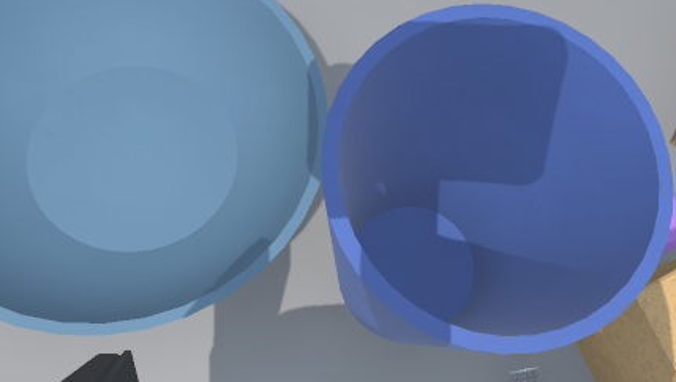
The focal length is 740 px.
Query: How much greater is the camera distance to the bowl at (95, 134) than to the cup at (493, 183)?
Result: 3.9 cm
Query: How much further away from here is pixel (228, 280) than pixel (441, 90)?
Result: 3.7 cm
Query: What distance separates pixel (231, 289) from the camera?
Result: 20.2 cm
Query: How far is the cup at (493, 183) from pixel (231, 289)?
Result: 7.6 cm
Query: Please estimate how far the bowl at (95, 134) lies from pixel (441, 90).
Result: 12.3 cm
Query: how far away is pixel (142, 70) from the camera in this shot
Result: 25.0 cm
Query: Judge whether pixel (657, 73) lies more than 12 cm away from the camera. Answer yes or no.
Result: yes
